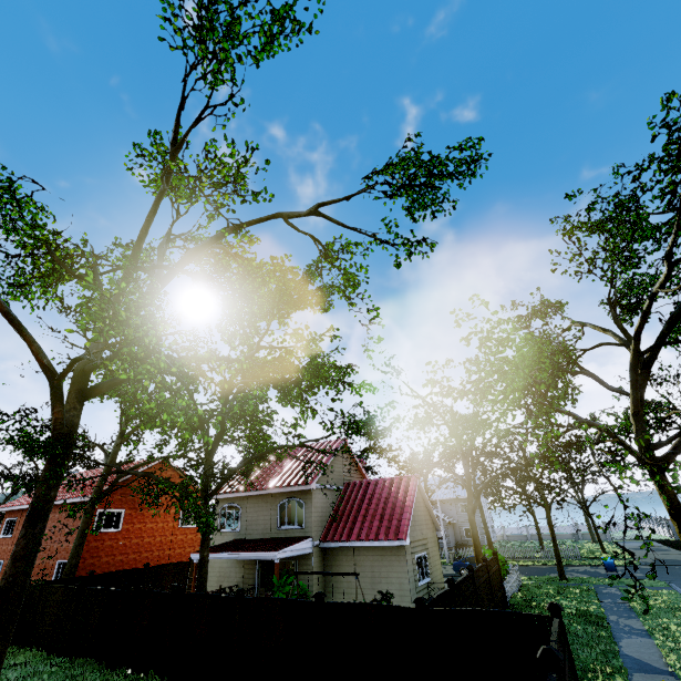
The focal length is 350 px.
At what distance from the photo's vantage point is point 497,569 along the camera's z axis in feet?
58.9

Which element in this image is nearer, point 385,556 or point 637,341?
point 637,341

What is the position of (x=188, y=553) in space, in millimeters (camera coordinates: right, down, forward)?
(-12979, 18175, 30215)

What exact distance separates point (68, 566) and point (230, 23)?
95.1 ft

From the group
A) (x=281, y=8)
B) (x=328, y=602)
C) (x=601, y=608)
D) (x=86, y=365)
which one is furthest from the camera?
(x=601, y=608)

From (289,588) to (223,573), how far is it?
845 centimetres

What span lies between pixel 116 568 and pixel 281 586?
1670 cm

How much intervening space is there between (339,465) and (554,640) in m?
19.1

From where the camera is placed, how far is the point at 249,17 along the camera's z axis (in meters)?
13.5

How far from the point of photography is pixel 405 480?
2220 centimetres

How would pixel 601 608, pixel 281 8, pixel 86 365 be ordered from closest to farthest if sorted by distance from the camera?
pixel 281 8
pixel 86 365
pixel 601 608

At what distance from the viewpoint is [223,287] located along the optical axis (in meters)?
17.3

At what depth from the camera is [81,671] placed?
12814 mm

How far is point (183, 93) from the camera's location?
13.6m

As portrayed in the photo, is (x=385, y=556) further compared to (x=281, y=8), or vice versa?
(x=385, y=556)

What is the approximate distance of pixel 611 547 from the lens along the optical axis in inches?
1637

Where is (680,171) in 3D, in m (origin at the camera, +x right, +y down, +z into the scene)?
(7.35, -3.66, 7.70)

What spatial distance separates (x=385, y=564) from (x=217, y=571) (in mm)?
11058

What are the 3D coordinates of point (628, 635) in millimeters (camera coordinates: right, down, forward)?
(11054, 11326, 13689)

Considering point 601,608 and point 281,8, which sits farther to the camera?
point 601,608

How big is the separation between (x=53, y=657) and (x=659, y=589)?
3116cm

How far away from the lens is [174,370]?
11.0 meters

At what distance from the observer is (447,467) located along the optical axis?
79.7 feet
